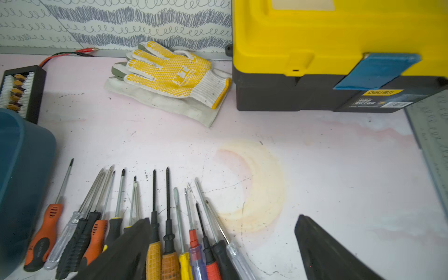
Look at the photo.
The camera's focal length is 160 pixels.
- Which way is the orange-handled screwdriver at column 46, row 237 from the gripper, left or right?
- left
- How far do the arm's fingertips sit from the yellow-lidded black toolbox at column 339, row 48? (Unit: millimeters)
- about 212mm
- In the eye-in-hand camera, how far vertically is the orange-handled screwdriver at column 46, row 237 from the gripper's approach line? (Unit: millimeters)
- down 145mm
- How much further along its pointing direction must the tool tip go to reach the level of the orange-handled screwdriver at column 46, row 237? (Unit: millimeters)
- about 85mm
